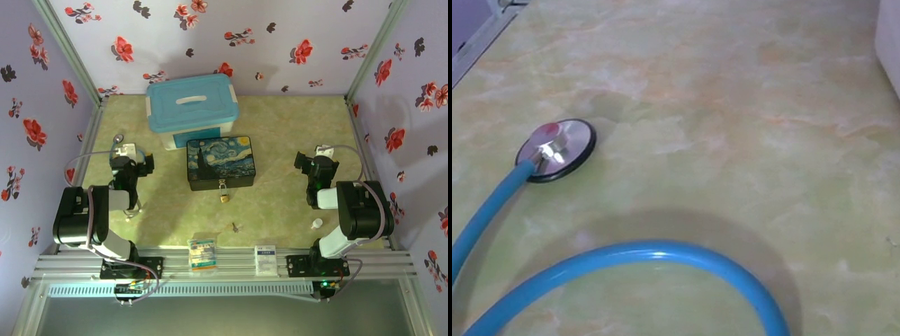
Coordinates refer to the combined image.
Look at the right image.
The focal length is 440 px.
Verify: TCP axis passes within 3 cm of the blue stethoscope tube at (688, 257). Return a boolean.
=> False
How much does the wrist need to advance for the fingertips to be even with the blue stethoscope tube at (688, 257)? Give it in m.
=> 0.083
